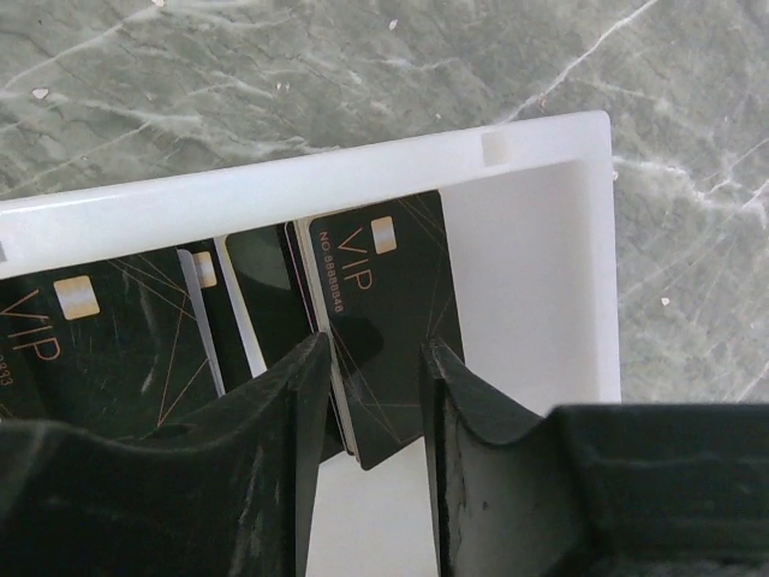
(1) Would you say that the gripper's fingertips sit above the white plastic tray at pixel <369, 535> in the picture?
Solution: yes
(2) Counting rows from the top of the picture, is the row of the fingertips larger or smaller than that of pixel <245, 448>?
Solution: smaller
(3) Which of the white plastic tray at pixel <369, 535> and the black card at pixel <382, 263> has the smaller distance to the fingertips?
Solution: black card
